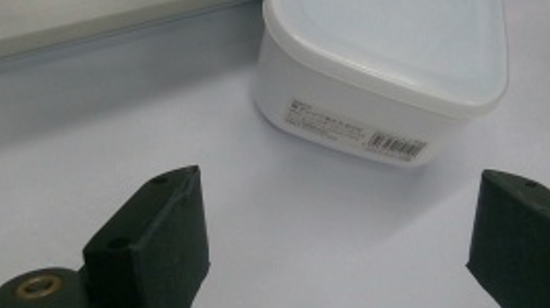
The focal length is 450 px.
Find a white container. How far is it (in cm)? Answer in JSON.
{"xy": [383, 50], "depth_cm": 18.5}
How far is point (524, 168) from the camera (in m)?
0.272
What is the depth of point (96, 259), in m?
0.074
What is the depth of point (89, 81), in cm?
21.3
